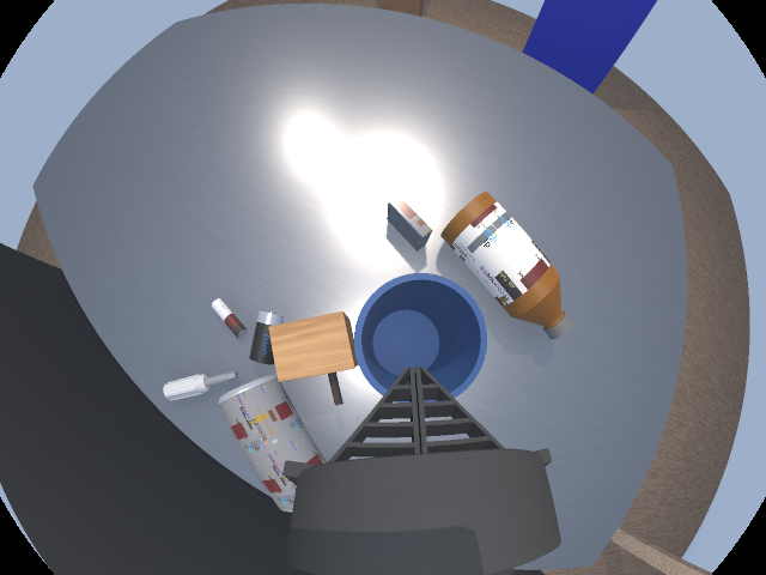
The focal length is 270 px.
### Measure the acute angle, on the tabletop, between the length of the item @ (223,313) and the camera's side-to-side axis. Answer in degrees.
around 40°

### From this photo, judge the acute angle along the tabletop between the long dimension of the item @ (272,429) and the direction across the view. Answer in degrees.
around 61°

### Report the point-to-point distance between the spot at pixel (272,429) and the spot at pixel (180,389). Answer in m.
around 0.14m

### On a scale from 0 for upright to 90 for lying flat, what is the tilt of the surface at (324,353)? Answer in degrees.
around 90°

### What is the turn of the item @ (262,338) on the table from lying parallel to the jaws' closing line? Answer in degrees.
around 79°

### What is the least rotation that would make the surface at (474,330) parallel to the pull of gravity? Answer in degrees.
around 2°

